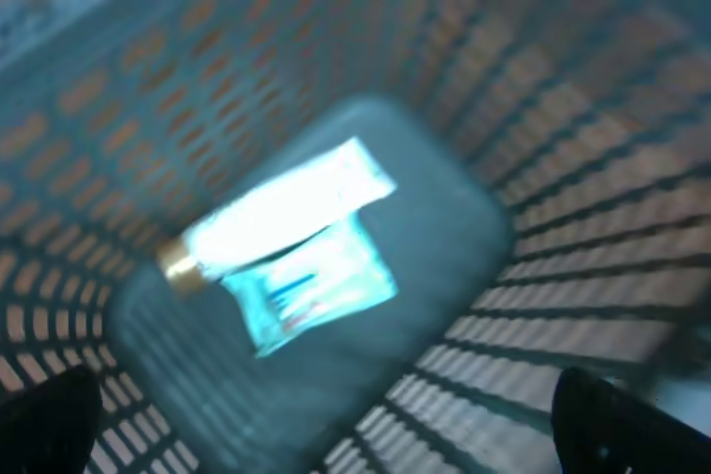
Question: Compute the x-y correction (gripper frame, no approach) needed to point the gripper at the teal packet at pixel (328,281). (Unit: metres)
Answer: right: 0.007 and down: 0.127

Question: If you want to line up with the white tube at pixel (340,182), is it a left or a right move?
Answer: right

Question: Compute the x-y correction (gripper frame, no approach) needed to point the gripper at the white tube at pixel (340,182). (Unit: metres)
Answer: right: 0.019 and down: 0.058

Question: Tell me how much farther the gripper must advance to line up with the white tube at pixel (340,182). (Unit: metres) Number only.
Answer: 0.314

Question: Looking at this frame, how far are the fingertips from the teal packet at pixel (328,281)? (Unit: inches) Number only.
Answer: 11.1

